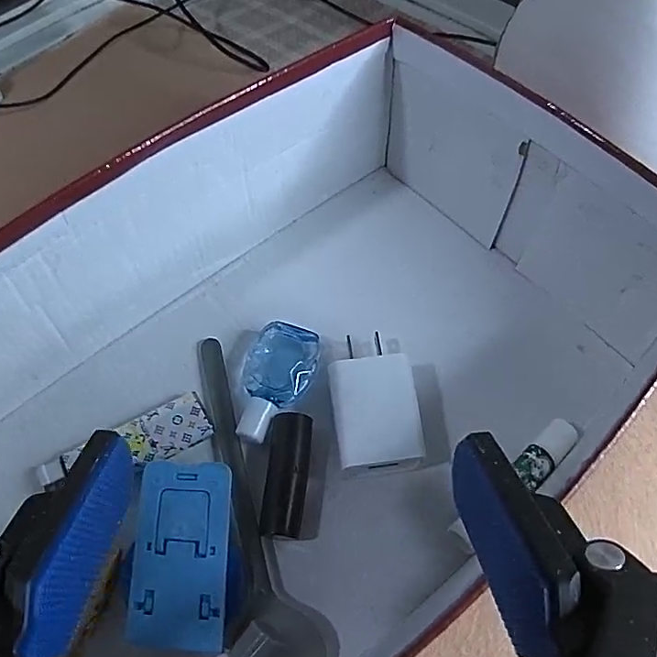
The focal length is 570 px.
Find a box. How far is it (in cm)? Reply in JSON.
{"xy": [608, 267], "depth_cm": 23.3}
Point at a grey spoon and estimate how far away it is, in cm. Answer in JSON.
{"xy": [252, 536], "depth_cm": 21.3}
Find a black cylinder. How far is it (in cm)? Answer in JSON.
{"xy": [289, 476], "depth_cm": 22.1}
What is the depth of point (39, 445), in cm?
24.5
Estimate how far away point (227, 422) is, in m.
0.244
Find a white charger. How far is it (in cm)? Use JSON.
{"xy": [376, 417], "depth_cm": 22.3}
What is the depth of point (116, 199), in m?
0.216
